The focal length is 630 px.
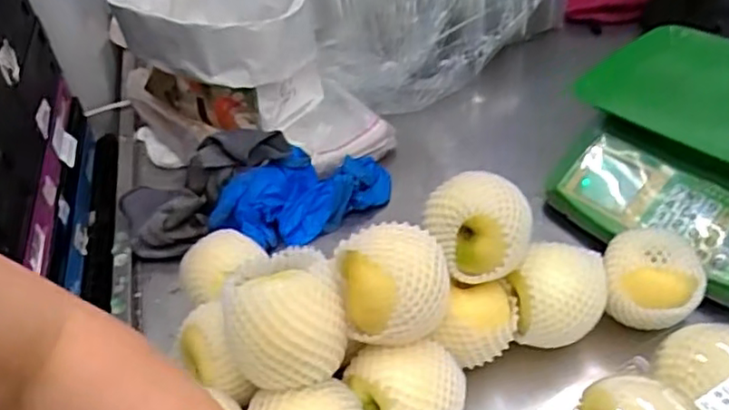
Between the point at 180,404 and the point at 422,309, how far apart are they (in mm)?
201

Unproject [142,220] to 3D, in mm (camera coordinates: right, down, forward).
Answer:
(-248, 18, 710)

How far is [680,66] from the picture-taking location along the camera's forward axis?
0.677 meters

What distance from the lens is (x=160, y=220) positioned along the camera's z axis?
69.9 cm

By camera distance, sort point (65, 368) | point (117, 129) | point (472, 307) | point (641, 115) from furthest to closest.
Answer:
point (117, 129), point (641, 115), point (472, 307), point (65, 368)

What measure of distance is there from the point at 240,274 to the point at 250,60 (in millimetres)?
264

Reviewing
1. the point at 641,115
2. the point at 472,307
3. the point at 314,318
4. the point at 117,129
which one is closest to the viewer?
the point at 314,318

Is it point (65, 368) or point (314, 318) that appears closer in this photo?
point (65, 368)

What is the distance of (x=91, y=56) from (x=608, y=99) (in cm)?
75.4

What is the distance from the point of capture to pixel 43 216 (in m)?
0.676

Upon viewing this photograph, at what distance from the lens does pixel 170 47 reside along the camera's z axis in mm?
695

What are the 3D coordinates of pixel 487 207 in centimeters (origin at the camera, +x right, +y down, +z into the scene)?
(9.6, 0.2, 49.5)

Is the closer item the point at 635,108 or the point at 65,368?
the point at 65,368

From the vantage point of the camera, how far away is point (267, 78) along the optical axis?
661 millimetres

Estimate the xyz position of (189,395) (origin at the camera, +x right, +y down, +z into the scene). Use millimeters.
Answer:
(-86, 94, 314)

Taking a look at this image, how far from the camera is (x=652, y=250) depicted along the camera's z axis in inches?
21.42

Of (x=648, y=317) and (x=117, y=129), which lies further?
(x=117, y=129)

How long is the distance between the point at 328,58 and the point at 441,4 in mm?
160

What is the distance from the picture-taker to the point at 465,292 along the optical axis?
0.532 m

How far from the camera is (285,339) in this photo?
0.446 meters

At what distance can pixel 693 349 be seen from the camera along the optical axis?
0.476 meters

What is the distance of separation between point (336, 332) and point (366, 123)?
1.173ft

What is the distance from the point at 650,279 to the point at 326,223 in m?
0.333
